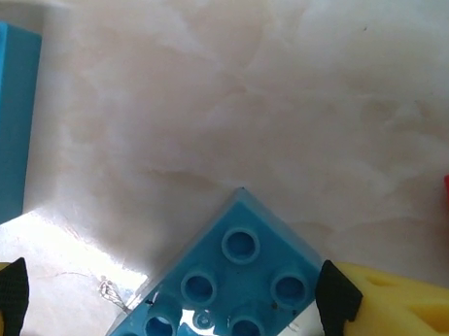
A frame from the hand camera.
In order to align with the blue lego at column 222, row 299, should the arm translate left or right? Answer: right
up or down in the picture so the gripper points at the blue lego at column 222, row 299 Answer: down
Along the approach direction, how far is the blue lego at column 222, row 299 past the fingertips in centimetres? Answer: ~0.5 centimeters
